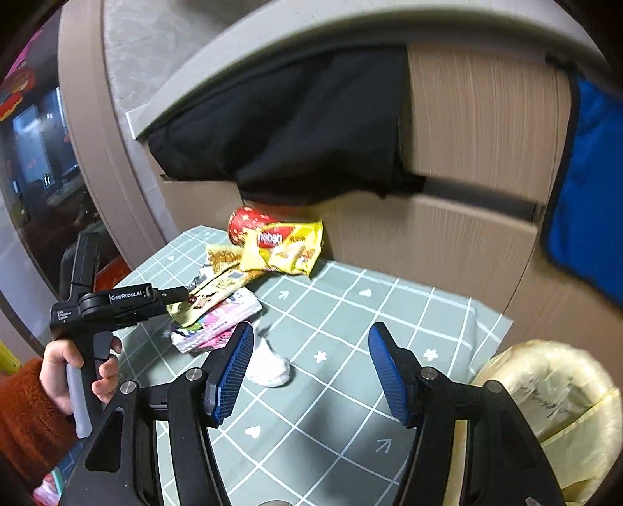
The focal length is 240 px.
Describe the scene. A table with a grey-green checked cloth holds a pile of colourful packets and a crumpled white item, with black gripper jaws in the foreground. A hand in a rust-coloured sleeve holds a black device at the left, and a bin with a pale yellow liner stands at the right. Behind the table are wood-look panels with black and blue cloths hanging over them.
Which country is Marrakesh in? Morocco
Which is nearest the camera out of the pale yellow wrapper seen at (218, 288) and the yellow packet seen at (288, 249)? the pale yellow wrapper
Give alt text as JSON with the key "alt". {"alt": "Black gripper jaws with blue pads over a table with a checked cloth, snack packets and a crumpled white item, while a hand holds a black device at the left"}
Find the depth of the surface at (226, 274). 30.8 centimetres
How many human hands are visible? One
